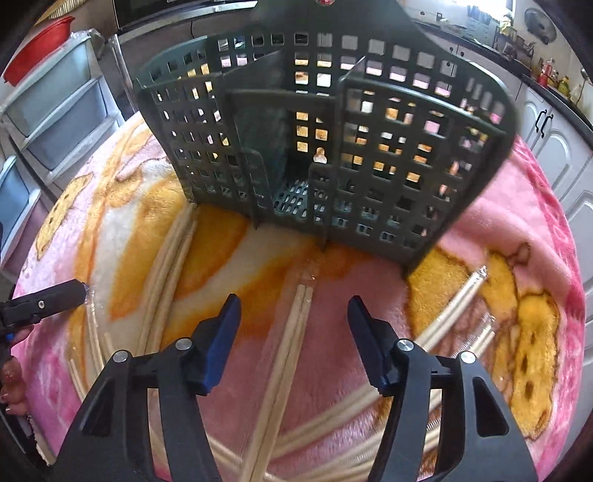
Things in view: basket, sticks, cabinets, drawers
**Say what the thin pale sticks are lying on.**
a pink patterned blanket

**Camera-to-point (454,255) range? A rough figure will do.**
14 cm

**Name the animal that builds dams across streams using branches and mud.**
the beaver

**How far is the utensil caddy located at (319,148) from where the picture was taken? A rough figure will do.**
17 cm

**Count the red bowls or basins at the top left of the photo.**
one

**Distance from camera to point (247,211): does it exceed 30 cm? (yes/no)**
no

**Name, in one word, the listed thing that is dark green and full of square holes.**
basket

